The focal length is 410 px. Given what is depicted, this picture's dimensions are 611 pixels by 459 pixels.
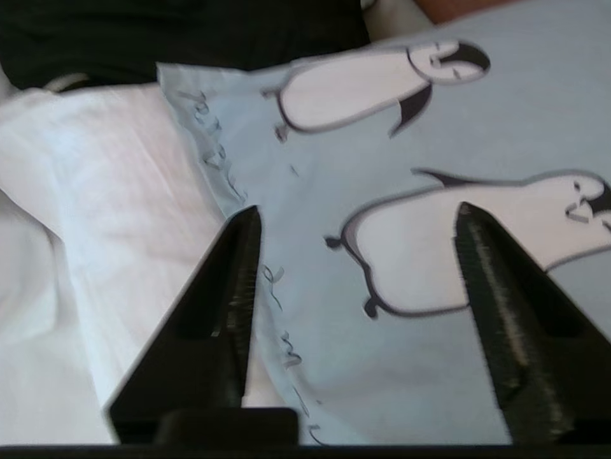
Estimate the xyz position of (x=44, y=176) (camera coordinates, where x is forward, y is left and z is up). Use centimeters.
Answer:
(36.9, 22.5, 4.5)

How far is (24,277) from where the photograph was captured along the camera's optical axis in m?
0.357

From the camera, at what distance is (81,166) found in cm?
35.4

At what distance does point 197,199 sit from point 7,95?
0.236 meters

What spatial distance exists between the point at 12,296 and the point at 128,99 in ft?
0.637

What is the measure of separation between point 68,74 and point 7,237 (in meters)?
0.169

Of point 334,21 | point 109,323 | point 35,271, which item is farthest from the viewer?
point 334,21

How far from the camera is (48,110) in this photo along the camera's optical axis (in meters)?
0.389

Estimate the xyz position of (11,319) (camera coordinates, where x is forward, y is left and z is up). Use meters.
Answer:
(0.341, 0.233, -0.072)

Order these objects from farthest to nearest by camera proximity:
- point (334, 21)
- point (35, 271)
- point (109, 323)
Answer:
point (334, 21) → point (35, 271) → point (109, 323)

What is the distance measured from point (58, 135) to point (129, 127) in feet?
0.210

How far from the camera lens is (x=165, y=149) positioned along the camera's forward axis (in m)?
0.353

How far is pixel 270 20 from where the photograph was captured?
0.551 m

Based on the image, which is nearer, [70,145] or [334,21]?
[70,145]

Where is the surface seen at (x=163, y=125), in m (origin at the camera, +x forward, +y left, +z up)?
(0.370, 0.124, 0.091)

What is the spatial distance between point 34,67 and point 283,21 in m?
0.300

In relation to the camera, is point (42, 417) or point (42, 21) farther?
point (42, 21)

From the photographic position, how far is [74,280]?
0.326 m

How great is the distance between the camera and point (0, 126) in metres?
0.381

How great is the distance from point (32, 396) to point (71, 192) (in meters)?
0.158

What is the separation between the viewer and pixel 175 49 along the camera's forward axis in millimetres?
467

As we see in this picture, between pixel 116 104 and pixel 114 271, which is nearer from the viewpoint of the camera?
pixel 114 271

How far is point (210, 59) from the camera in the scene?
1.568ft
